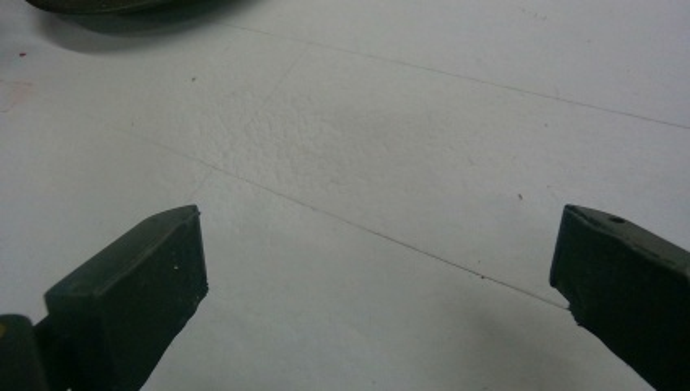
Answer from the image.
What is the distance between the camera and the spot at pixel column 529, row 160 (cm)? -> 15 centimeters from the camera.
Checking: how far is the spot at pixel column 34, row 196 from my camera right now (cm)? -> Its depth is about 17 centimeters.
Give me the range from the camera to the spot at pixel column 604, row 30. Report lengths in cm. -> 18 centimeters or so.
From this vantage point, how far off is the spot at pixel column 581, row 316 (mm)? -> Roughly 82 millimeters from the viewpoint.
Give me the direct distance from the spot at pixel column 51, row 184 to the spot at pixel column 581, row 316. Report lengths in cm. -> Close to 22 centimeters.
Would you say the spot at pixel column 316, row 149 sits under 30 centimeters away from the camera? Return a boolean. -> true
